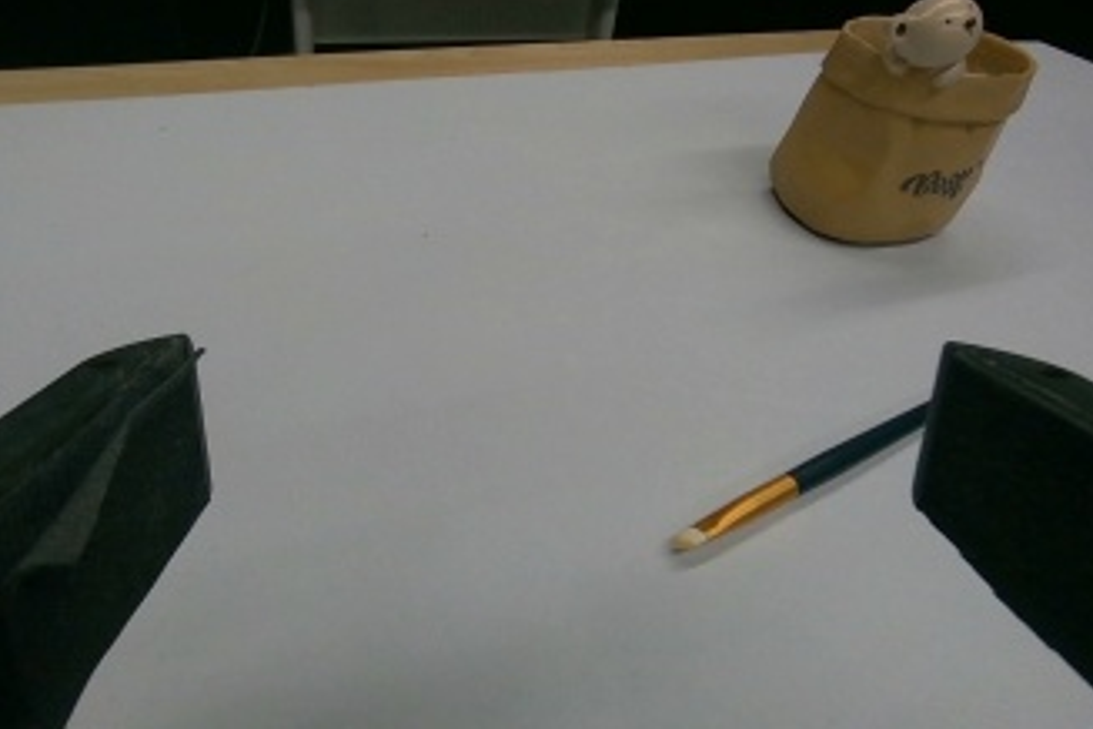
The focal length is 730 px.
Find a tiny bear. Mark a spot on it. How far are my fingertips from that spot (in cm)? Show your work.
Where the fingertips would meet: pixel (551, 376), depth ≈ 11.4 cm
Tiny bear: pixel (930, 28), depth ≈ 25.7 cm
Forward = object depth - fingertip depth = 25.7 - 11.4 = 14.3 cm
Right of the fingertips ≈ 14.8 cm
Down from the fingertips ≈ -11.5 cm
Straight-line distance = √(forward² + right² + down²) = √(14.3² + 14.8² + (-11.5)²) = 23.6 cm
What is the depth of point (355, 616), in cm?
17.0
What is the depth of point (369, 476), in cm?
20.2
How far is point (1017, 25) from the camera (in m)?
1.021
